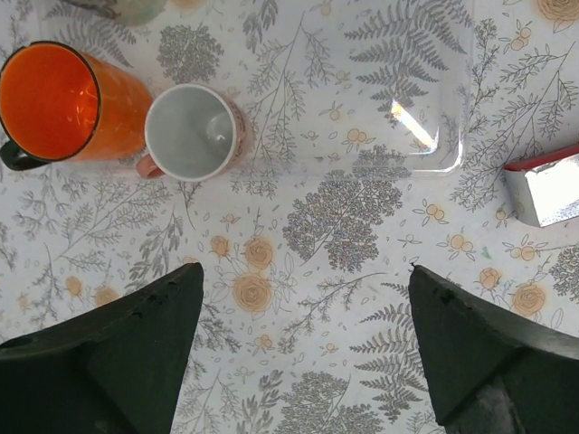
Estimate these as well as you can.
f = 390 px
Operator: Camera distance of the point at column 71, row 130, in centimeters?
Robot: 36.4
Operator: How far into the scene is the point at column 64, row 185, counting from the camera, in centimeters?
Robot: 40.8
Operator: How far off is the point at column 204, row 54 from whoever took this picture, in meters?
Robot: 0.360
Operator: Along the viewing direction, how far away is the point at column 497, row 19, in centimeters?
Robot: 30.8
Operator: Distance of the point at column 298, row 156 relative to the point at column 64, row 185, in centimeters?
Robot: 24.5
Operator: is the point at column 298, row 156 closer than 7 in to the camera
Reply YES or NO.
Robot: NO
